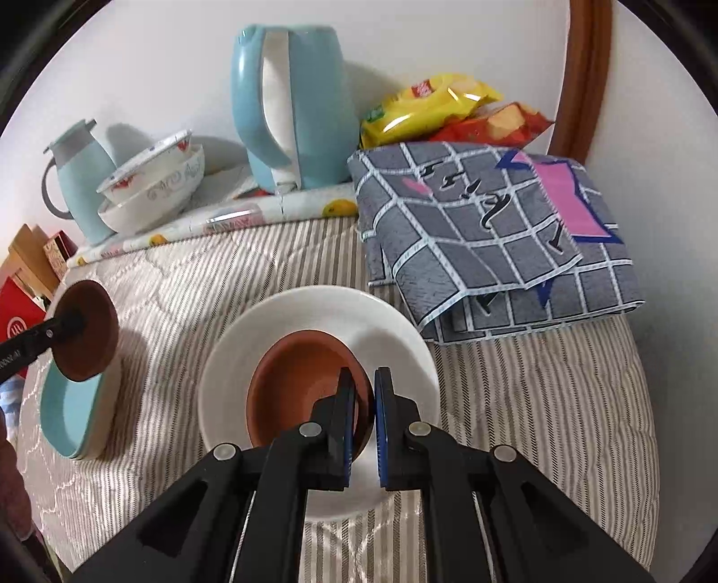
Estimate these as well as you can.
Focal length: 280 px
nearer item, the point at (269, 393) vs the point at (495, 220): point at (269, 393)
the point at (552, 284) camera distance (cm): 19.7
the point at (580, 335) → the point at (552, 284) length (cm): 5.3
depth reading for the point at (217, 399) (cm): 12.6
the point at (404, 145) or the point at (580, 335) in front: point at (580, 335)
